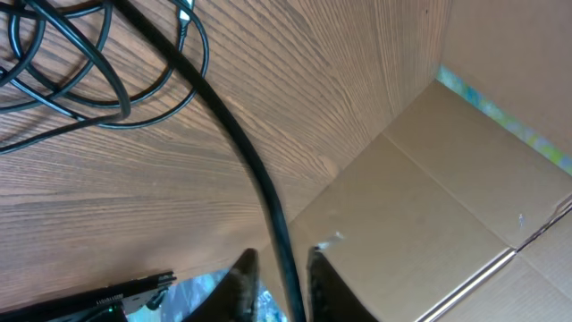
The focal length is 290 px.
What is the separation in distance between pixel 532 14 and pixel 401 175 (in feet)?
1.59

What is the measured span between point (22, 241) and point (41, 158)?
0.11 meters

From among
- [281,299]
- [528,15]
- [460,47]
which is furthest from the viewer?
[281,299]

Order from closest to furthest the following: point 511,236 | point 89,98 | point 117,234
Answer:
point 89,98 < point 117,234 < point 511,236

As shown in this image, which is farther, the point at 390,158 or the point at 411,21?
the point at 390,158

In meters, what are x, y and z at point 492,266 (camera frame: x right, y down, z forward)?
(0.514, 0.264, 0.720)

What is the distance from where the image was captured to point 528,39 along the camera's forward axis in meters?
0.47

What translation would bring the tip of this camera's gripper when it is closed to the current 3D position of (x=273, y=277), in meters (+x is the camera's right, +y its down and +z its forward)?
(-0.045, 0.345, 0.850)

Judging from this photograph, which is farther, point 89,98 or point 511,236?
point 511,236

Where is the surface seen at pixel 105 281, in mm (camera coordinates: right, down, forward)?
(-280, 185, 443)

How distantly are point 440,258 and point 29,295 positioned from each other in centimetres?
83.8

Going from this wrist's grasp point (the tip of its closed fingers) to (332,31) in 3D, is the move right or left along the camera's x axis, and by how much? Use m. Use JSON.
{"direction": "right", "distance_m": 0.059}

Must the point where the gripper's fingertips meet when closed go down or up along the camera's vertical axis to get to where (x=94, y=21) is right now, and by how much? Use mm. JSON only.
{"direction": "up", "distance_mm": 127}

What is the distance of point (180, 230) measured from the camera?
1.580ft

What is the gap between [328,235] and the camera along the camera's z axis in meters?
0.89

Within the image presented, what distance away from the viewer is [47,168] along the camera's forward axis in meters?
0.25

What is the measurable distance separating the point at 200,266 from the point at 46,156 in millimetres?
500

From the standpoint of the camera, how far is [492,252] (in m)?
0.72

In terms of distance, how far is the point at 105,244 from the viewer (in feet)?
1.23

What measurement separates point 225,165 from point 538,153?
0.78m

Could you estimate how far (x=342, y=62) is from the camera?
1.424 feet

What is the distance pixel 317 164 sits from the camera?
690 millimetres

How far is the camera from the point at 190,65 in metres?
0.26

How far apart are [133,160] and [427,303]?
797 millimetres

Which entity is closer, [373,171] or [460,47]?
[460,47]

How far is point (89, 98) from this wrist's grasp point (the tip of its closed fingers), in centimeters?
22.0

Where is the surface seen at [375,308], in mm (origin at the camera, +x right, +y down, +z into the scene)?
(248, 410, 807)
